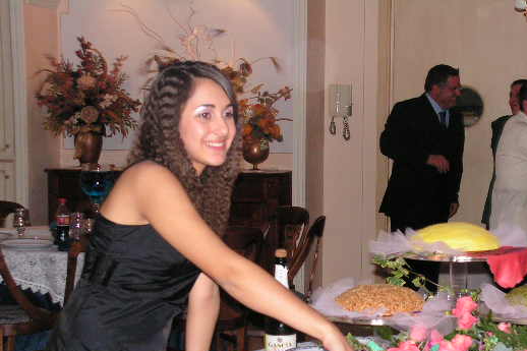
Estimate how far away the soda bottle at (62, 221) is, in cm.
665.0
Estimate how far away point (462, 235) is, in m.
2.935
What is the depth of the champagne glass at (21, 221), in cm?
652.3
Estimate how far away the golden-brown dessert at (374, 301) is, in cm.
295.0
